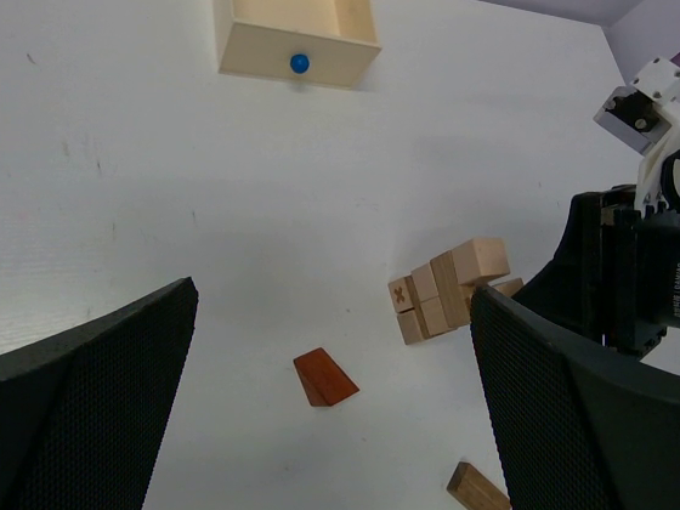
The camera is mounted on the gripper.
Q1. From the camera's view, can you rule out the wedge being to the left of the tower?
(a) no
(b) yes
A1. a

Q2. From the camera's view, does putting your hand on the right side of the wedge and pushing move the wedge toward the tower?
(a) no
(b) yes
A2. a

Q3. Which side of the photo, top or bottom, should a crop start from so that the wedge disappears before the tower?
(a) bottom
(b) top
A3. a

